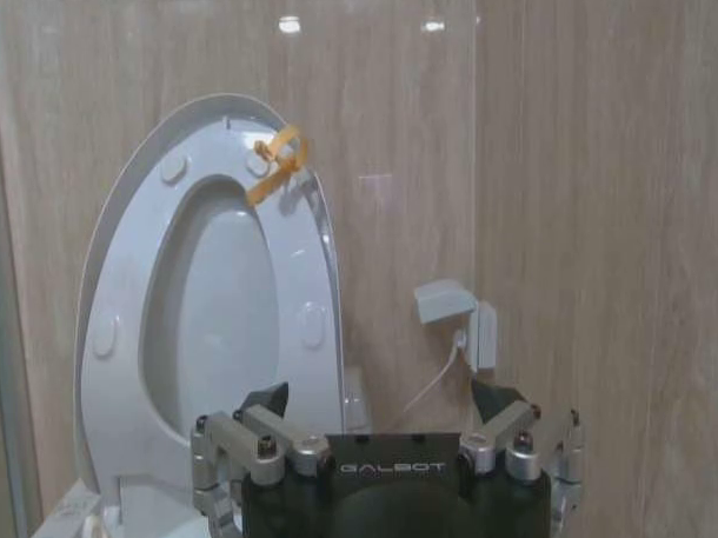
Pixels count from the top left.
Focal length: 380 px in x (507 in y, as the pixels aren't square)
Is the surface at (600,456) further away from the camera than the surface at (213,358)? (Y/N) N
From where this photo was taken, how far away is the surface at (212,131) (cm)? 63 cm
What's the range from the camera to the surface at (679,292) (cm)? 32 cm
